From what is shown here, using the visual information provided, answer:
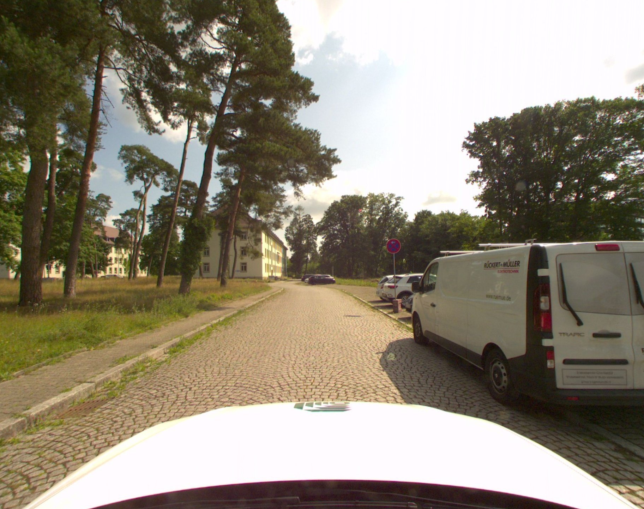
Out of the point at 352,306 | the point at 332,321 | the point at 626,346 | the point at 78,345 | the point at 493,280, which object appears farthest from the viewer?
the point at 352,306

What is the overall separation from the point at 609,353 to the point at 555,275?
0.91 metres

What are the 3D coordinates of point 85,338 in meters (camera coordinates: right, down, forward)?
(-5.09, 1.79, 7.22)

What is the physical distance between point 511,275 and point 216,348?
5683 mm

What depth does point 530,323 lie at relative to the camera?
3592 mm

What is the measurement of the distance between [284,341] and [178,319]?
520 cm

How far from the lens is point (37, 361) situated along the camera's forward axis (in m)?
5.56

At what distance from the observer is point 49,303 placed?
1411 centimetres

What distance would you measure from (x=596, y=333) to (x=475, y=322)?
4.75ft

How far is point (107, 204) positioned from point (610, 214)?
287 ft

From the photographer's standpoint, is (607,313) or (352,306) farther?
(352,306)

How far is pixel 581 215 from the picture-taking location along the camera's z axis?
53.9m

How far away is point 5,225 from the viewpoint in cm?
3843

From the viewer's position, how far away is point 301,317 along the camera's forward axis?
1219 cm

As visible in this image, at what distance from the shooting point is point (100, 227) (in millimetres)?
69323

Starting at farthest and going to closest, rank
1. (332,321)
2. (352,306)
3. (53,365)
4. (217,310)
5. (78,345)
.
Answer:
(352,306) > (217,310) > (332,321) > (78,345) > (53,365)

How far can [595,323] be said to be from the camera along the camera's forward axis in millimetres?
3507

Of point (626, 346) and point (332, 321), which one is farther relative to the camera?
point (332, 321)

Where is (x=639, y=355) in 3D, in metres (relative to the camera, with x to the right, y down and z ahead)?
(3.19, 1.01, 3.44)

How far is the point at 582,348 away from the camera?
3.50 m

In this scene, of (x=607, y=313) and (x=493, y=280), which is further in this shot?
(x=493, y=280)

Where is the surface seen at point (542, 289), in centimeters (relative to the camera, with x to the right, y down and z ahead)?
(230, 37, 359)

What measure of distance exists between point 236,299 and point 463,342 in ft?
53.2
